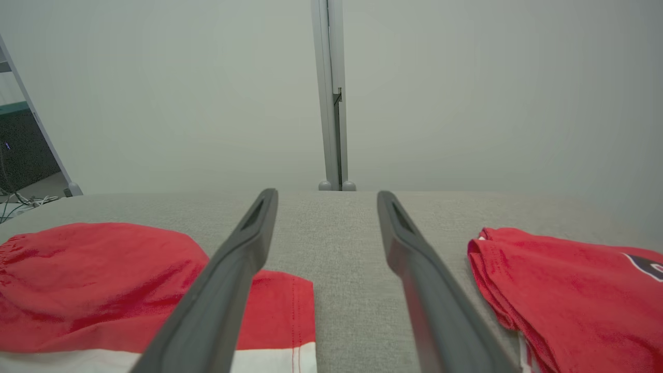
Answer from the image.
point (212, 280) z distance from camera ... 2.6 inches
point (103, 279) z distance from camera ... 8.4 inches
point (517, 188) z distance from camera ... 25.7 inches
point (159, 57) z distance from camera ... 25.8 inches
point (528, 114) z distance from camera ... 22.6 inches
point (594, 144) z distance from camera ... 22.4 inches
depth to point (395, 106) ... 24.5 inches
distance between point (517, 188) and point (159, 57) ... 39.6 inches
